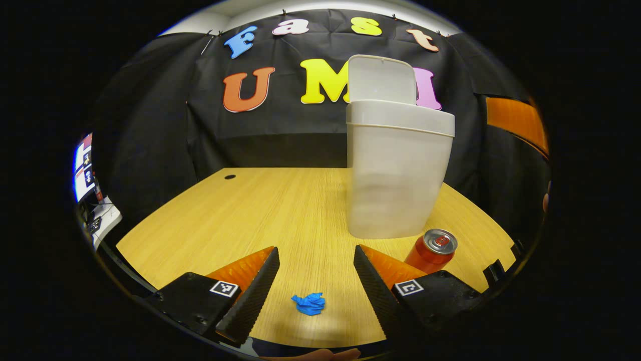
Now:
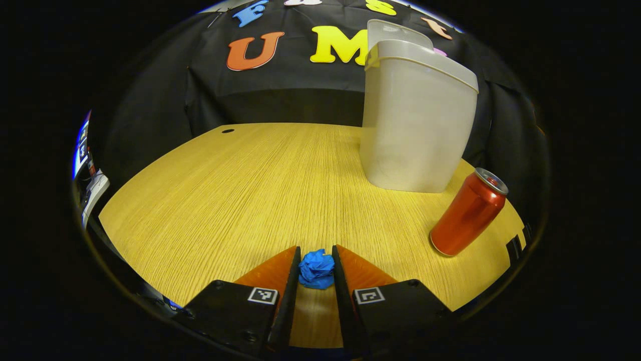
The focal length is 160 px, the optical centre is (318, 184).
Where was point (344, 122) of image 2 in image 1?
[336, 164]
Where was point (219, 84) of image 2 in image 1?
[218, 127]
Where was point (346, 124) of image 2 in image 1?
[338, 166]
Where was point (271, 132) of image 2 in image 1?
[269, 179]
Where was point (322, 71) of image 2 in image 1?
[313, 113]
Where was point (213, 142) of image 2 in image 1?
[217, 189]
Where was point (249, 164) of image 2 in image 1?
[250, 218]
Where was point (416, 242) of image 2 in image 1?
hidden
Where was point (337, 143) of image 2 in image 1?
[327, 192]
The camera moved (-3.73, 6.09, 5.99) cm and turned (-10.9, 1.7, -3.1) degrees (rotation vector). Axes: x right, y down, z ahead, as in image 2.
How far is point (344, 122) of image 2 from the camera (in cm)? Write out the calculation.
Match in image 1: (336, 164)
Lens distortion: too large to triangulate
Depth: about 62.9 cm
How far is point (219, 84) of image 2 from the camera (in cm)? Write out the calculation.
Match in image 1: (218, 127)
Lens distortion: too large to triangulate
Depth: about 51.3 cm
